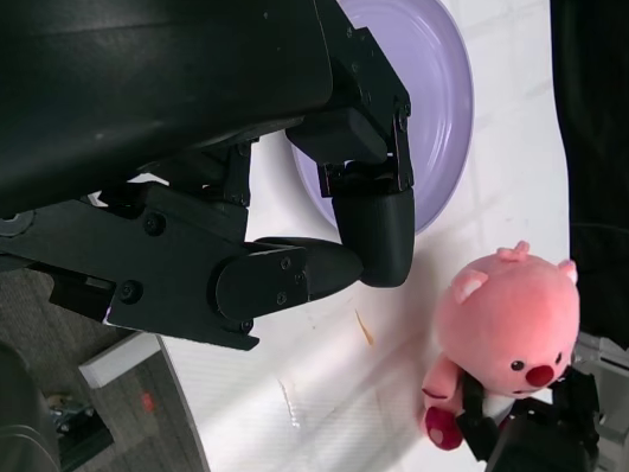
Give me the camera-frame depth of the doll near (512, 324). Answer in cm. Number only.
35.7
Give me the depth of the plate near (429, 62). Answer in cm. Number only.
39.9
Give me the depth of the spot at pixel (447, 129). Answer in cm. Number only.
42.6
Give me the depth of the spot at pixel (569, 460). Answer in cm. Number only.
35.3
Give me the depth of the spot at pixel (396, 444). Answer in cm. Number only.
50.9
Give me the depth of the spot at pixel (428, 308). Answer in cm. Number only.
49.2
